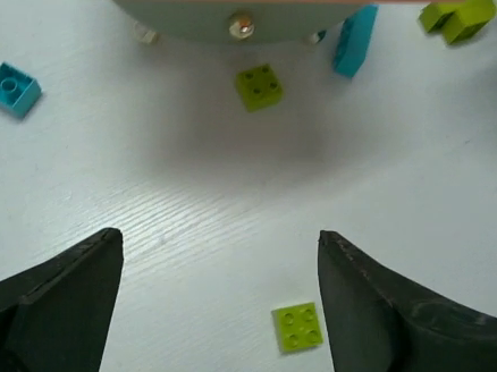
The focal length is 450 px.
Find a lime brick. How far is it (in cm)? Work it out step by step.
Location: (296, 322)
Edge pixels: (276, 332), (318, 324)
Size in pixels = sqrt((318 - 276)**2 + (332 - 324)**2) = 43 px
Physical size ~ 3.3 cm
Distance = focal length * physical size / size in pixels = 450 * 3.3 / 43 = 34.5 cm
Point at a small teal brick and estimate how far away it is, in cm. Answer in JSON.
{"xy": [11, 90], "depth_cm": 37.0}
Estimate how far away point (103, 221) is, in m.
0.36
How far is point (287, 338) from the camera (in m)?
0.33
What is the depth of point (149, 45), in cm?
41.1
